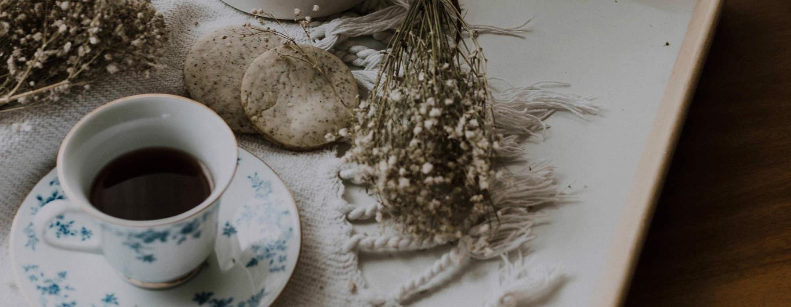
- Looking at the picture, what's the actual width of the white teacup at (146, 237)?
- roughly 8.1 cm
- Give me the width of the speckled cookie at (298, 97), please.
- roughly 6.2 cm
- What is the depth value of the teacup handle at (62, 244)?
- roughly 41.2 cm
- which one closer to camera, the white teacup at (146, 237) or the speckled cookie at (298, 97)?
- the white teacup
